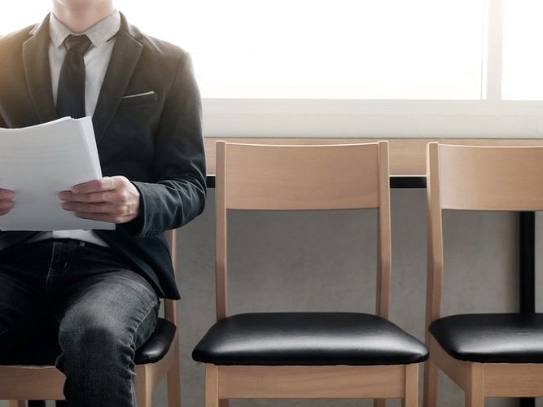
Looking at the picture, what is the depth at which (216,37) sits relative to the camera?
1.98 m

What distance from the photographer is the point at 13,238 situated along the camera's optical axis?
1283mm

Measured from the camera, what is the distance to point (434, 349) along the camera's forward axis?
143 centimetres

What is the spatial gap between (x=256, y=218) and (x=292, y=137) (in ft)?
0.93

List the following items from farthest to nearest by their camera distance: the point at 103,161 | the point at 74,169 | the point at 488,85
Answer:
the point at 488,85, the point at 103,161, the point at 74,169

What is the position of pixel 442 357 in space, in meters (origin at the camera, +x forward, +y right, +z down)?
(1.37, 0.39, 0.35)

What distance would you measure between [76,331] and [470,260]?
1.31 meters

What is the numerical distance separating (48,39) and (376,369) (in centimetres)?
101

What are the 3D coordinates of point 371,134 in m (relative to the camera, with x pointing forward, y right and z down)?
(1.86, 0.31, -0.21)

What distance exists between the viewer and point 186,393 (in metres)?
1.95

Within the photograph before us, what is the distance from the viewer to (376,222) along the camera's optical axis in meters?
1.96

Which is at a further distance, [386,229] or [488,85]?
[488,85]

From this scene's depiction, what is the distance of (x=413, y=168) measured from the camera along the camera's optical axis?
1697mm

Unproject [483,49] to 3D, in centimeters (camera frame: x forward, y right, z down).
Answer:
(197, 69, -50)

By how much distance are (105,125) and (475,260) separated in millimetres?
1237

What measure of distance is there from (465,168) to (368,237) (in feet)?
1.52

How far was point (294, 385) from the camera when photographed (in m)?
1.16

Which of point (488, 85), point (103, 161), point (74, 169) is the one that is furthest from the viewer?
point (488, 85)

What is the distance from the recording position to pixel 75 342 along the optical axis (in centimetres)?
104

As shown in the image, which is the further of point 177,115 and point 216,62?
point 216,62

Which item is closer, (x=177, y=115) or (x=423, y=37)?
(x=177, y=115)

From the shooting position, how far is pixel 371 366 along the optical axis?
116 centimetres

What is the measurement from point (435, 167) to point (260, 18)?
82 cm
